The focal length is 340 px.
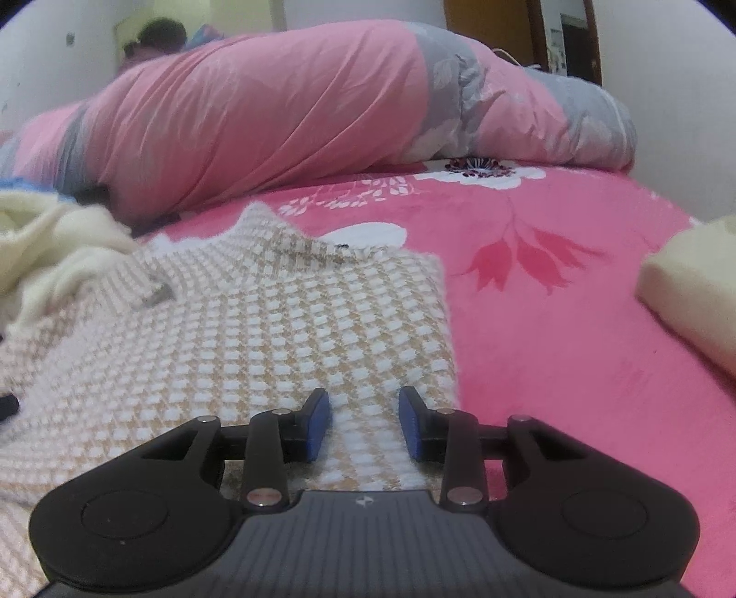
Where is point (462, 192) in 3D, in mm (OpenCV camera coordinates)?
(128, -162, 421)

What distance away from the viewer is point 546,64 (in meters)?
1.636

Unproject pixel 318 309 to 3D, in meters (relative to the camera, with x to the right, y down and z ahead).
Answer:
(-0.028, -0.004, 0.206)

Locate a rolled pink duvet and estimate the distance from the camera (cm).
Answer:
(275, 123), 41.4 cm

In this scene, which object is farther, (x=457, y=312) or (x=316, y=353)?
(x=457, y=312)

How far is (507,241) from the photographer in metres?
0.296

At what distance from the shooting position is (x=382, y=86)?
41.1cm

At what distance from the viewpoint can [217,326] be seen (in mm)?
207

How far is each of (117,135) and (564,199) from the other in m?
0.665

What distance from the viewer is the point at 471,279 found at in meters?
0.251

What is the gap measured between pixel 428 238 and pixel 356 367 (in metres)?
0.185

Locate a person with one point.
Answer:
(156,41)

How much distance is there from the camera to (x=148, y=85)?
1.164 ft

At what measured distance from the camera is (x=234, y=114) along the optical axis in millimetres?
391

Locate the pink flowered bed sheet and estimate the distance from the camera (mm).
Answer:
(574,322), 194 mm

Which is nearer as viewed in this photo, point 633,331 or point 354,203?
point 633,331

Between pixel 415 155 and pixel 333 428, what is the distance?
49.4cm

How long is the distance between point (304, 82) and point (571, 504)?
504 mm

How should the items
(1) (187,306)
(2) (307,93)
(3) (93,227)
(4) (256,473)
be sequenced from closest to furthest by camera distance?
1. (4) (256,473)
2. (1) (187,306)
3. (3) (93,227)
4. (2) (307,93)

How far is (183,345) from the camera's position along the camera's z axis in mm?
197
